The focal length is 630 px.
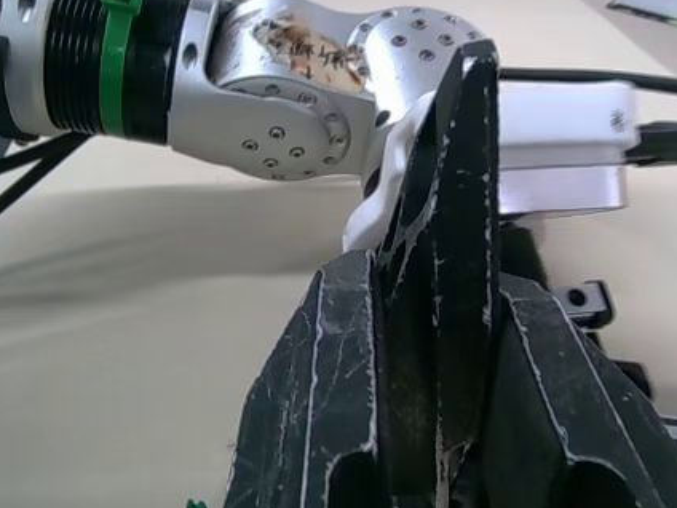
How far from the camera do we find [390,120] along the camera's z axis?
20.6cm

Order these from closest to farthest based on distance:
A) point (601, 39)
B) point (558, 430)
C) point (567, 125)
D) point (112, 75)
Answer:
point (558, 430), point (567, 125), point (112, 75), point (601, 39)

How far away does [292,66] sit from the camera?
0.207 meters

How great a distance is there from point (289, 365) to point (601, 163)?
79mm

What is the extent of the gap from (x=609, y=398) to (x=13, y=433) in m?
0.196

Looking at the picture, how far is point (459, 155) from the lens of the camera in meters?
0.070

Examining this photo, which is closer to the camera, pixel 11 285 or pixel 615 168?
pixel 615 168

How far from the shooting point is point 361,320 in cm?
7.2

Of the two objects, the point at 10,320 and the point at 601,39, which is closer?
the point at 10,320

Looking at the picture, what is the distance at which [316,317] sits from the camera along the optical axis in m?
0.073

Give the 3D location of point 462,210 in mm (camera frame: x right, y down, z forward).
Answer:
(14, -5, 71)

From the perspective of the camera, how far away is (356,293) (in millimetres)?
77

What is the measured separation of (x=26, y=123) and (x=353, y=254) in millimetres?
177

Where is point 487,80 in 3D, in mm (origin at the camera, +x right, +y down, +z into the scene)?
(17, -20, 70)

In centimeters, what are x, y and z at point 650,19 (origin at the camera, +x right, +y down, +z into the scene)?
(23.7, -17.7, 44.7)

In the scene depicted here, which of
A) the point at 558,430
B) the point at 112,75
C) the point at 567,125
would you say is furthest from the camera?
the point at 112,75

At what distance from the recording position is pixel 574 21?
0.445m

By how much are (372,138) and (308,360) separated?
0.157 m

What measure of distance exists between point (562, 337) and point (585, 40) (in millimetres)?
411

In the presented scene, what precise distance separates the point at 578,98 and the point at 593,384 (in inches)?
2.73

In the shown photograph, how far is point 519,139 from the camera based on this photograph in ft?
0.370

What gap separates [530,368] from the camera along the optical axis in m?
0.067
